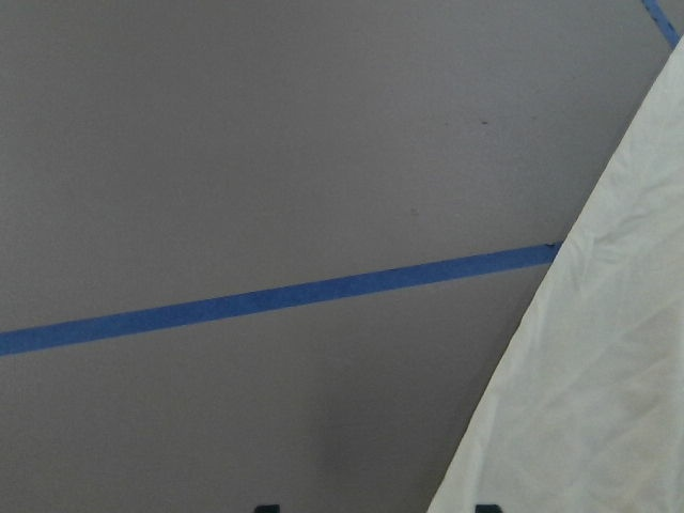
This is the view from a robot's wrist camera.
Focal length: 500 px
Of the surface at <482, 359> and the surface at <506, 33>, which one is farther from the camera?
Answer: The surface at <506, 33>
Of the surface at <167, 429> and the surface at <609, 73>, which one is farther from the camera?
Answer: The surface at <609, 73>
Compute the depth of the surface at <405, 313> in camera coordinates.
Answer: Roughly 8.6 inches
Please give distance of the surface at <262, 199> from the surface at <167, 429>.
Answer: Roughly 4.3 inches
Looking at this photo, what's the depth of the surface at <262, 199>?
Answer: Roughly 9.4 inches
